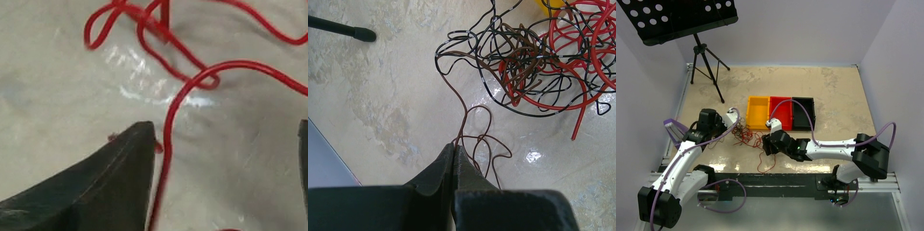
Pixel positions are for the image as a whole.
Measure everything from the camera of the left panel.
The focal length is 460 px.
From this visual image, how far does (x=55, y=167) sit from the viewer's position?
236 mm

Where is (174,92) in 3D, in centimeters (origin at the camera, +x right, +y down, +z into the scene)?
(1.0, -1.0, 21.0)

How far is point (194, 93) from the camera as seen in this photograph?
0.21 m

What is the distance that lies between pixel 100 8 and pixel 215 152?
8.6cm

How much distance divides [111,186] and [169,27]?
118mm

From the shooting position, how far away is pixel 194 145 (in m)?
0.21

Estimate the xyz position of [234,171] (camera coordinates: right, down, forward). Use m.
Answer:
(0.036, 0.025, 0.203)

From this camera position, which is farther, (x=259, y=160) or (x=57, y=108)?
(x=57, y=108)

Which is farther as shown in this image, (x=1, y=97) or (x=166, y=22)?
(x=1, y=97)

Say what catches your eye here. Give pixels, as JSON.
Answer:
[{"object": "loose red cable", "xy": [196, 10]}]

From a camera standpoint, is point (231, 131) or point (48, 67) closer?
point (231, 131)

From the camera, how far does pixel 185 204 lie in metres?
0.21

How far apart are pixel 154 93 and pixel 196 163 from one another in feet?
0.12

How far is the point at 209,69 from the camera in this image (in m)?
0.20

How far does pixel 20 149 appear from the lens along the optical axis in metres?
0.24

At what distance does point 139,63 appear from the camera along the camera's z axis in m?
0.21

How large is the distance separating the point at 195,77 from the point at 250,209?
2.48 inches

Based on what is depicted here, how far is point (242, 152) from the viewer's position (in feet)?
0.66
